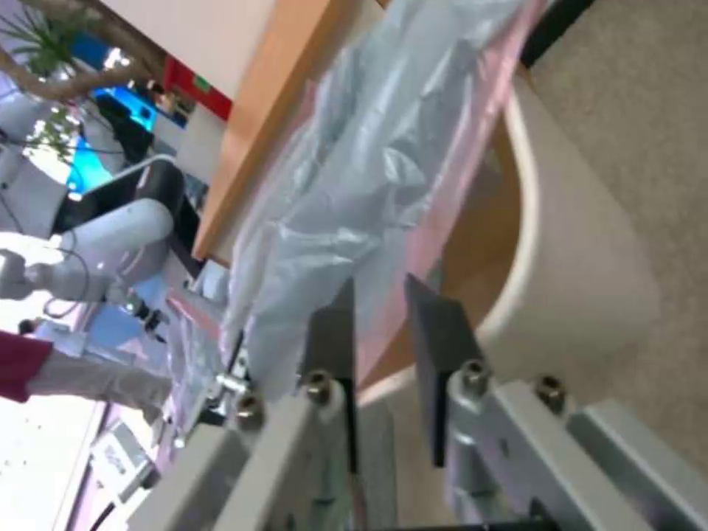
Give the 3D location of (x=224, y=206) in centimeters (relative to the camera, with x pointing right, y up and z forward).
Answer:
(-18.2, 6.0, 49.7)

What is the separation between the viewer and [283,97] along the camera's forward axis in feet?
1.30

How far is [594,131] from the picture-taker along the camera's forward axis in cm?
57.1

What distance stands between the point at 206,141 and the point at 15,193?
780 millimetres

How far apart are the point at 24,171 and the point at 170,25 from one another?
1.09 metres

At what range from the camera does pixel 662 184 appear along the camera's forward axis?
0.48m

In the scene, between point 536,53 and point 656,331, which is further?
point 536,53

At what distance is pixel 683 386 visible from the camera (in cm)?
41.0

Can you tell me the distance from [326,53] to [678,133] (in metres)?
0.48

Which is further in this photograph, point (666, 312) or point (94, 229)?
point (94, 229)

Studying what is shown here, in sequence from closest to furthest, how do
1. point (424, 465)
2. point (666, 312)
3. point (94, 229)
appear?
point (666, 312), point (424, 465), point (94, 229)

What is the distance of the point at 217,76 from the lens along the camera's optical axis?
0.76m

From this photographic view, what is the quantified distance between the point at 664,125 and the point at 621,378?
0.27 metres

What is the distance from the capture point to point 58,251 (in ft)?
4.34

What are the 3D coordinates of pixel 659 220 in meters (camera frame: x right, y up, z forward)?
(0.399, 0.043, 0.468)

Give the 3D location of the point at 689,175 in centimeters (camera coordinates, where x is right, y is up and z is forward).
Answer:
(42.6, 8.4, 45.5)

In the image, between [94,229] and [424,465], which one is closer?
[424,465]

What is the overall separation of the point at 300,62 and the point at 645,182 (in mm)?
479

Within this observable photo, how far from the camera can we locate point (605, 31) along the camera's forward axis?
1.980 ft

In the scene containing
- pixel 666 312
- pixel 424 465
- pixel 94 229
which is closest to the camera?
pixel 666 312

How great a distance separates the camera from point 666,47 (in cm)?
52.2

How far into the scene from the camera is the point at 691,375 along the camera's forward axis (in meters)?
0.41

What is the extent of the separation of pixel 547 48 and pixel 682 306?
44.0cm
